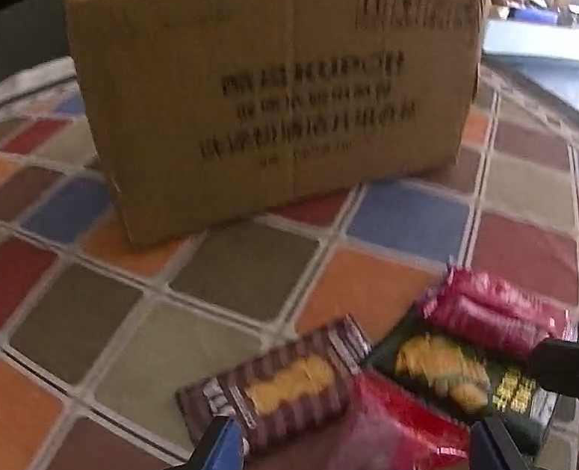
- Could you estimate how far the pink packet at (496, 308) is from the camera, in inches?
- around 7.7 inches
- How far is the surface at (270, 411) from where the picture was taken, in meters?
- around 0.179 meters
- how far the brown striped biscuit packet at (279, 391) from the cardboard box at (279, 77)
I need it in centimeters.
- around 15.2 centimeters
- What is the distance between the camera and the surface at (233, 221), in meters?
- around 0.283 meters
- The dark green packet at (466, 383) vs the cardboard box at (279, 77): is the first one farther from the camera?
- no
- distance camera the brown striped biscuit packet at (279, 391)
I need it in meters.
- around 0.186 meters
